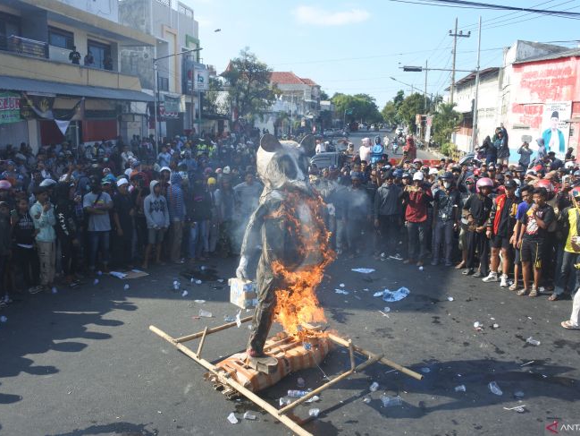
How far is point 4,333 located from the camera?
656cm

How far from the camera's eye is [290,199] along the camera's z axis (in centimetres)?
504

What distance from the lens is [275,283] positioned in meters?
5.06

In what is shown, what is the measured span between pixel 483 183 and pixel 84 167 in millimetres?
9694

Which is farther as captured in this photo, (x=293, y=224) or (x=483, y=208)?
(x=483, y=208)

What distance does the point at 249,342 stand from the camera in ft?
17.2

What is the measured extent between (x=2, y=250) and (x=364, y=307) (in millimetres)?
5663

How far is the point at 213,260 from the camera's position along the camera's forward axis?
10445mm

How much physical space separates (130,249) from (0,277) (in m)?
2.47

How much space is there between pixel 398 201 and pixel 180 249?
4752mm

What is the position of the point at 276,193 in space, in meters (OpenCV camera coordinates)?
(-0.14, -0.25, 5.06)

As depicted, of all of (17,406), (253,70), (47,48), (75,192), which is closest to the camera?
(17,406)

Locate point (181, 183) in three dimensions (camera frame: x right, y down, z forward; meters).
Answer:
(-2.30, -0.74, 10.42)

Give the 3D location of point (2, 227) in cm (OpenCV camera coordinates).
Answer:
(-440, 15, 751)

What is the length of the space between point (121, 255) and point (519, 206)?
7.45 metres

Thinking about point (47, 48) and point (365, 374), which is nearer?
point (365, 374)

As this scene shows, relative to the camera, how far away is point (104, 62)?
23.9m

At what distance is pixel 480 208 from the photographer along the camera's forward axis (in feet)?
30.2

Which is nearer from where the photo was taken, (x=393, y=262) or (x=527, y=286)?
(x=527, y=286)

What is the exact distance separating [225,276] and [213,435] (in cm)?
505

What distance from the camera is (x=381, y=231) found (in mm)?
10897

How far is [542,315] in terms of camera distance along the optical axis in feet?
24.2

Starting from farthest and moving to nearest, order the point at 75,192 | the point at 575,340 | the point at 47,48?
the point at 47,48, the point at 75,192, the point at 575,340
